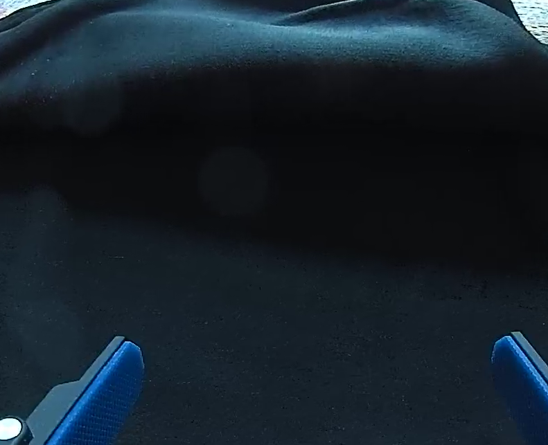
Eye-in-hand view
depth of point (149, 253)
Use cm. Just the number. 17
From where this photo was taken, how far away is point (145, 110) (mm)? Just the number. 179
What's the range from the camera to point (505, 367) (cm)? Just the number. 10
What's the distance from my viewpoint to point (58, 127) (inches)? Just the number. 7
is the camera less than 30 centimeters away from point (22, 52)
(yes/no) yes
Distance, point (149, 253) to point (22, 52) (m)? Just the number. 0.15
